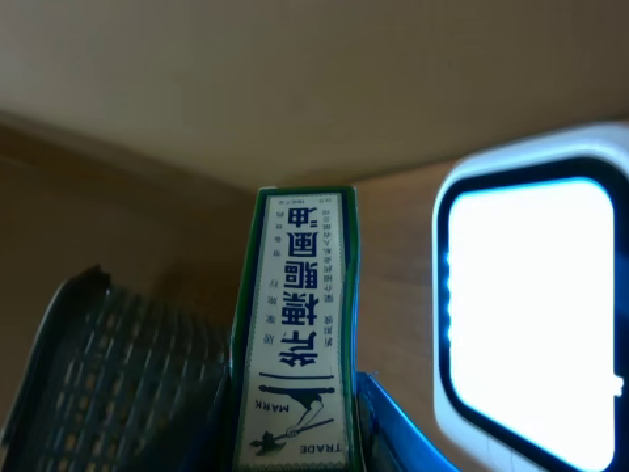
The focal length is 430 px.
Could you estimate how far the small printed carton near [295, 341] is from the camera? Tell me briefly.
Depth: 8.6 centimeters.
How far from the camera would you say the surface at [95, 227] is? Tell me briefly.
Maybe 82.7 centimeters.
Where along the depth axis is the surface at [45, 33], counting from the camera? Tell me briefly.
I'd say 30.7 centimeters.
